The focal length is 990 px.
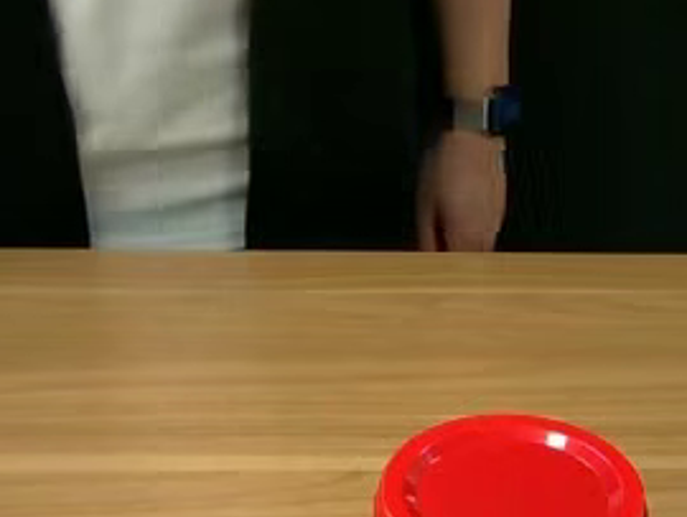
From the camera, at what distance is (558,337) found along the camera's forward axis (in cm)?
52.0

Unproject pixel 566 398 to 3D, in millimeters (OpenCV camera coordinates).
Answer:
(107, 67, 465)

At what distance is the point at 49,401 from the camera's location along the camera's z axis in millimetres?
489

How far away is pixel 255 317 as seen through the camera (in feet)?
1.835

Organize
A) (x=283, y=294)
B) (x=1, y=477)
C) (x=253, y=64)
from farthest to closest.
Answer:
(x=253, y=64)
(x=283, y=294)
(x=1, y=477)

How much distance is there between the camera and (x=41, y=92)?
0.674 m

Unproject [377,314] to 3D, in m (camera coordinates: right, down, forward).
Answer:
(0.020, 0.031, 0.556)

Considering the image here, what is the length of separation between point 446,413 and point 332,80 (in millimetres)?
283

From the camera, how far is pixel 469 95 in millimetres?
676

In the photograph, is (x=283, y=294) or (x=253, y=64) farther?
(x=253, y=64)

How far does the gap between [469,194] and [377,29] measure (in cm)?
12.9

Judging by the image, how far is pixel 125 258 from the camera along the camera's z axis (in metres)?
0.645

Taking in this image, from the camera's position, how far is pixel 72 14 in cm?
64.5

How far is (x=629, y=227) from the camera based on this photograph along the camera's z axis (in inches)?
37.82

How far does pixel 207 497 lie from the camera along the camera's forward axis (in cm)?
41.2

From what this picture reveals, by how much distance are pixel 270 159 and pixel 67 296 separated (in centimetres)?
16.9

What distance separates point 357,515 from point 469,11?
0.389 m

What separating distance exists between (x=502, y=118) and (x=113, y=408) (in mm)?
343

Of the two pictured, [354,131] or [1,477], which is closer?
[1,477]

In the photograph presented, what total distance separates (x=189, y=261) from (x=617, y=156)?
0.477 meters

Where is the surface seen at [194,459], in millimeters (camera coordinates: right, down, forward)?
(-63, 87, 436)

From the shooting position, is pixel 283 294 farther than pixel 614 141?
No

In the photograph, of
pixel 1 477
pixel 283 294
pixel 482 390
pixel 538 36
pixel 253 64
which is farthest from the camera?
pixel 538 36
